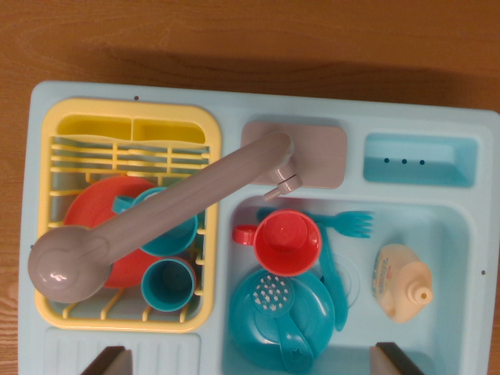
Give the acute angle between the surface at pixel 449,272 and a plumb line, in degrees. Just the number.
5

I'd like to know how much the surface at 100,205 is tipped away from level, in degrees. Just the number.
12

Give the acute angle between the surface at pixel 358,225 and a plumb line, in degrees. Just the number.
83

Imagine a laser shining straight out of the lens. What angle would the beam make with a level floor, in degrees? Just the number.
89

